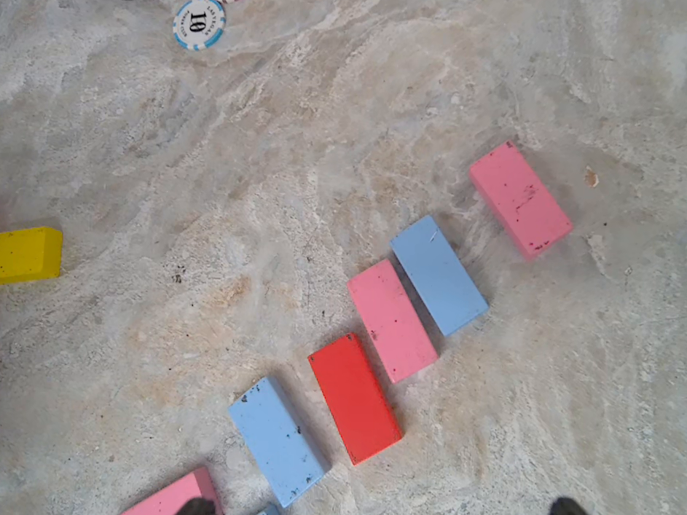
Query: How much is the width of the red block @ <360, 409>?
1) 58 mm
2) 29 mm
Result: 2
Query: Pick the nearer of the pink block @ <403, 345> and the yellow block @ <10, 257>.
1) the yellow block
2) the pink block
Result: 2
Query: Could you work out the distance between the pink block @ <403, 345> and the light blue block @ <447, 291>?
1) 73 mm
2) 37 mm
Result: 2
